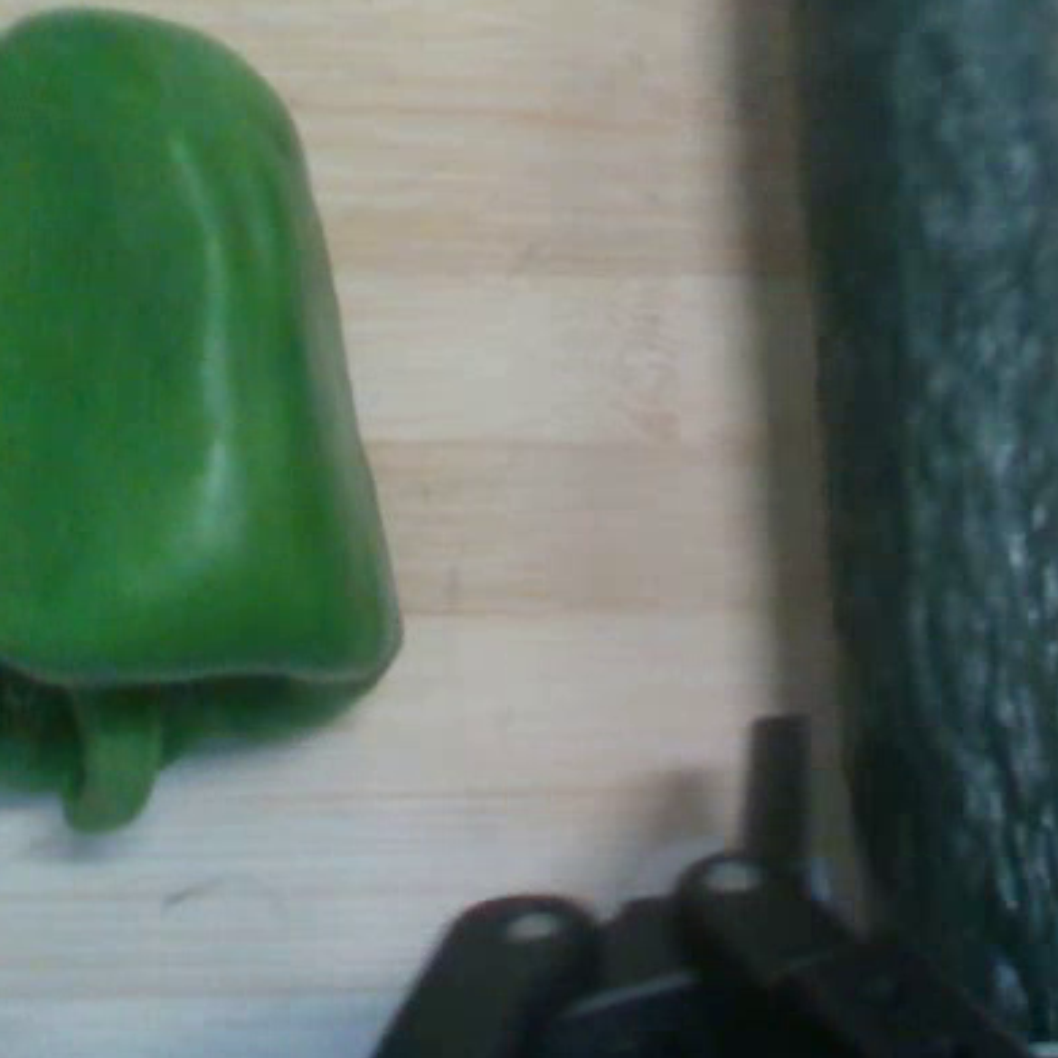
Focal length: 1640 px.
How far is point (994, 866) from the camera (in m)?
0.182
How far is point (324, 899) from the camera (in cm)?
21.1
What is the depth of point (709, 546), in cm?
22.6
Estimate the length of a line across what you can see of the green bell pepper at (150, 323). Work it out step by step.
Real span ≈ 8.6 cm
Edge pixels: (150, 17), (150, 793)
Span in pixels = 793 − 17 = 776 px
